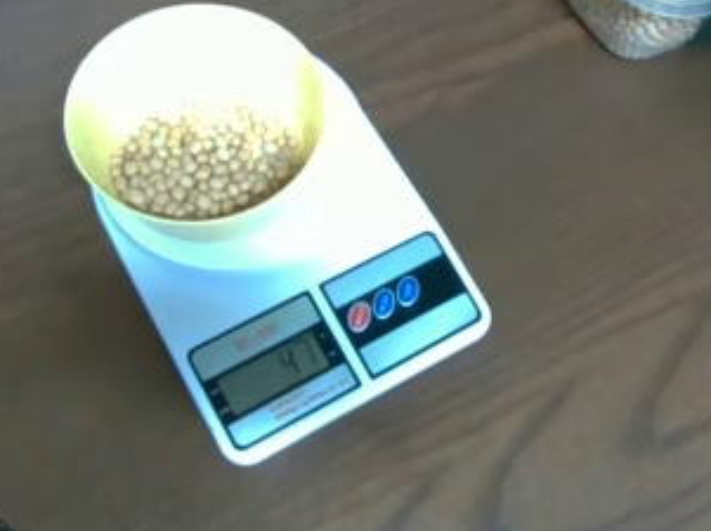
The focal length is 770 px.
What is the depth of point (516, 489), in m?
0.38
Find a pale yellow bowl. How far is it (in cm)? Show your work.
Position in the image: (201, 55)
Endpoints: (67, 135), (321, 111)
Size in pixels = sqrt((321 - 67)**2 + (135 - 111)**2) = 255 px
Actual size ~ 11.6 cm
Depth = focal length * actual size / size in pixels = 770 * 11.6 / 255 = 35.0 cm
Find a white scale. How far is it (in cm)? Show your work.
Position in the image: (308, 310)
Endpoints: (164, 336), (416, 192)
Size in pixels = sqrt((416 - 164)**2 + (336 - 192)**2) = 290 px
Actual size ~ 14.8 cm
Depth = focal length * actual size / size in pixels = 770 * 14.8 / 290 = 39.3 cm
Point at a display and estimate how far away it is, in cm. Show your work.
Position in the image: (296, 362)
Endpoints: (224, 398), (321, 348)
Size in pixels = sqrt((321 - 224)**2 + (398 - 348)**2) = 109 px
Actual size ~ 5.1 cm
Depth = focal length * actual size / size in pixels = 770 * 5.1 / 109 = 36.0 cm
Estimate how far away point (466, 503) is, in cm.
37.3
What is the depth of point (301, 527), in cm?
36.2
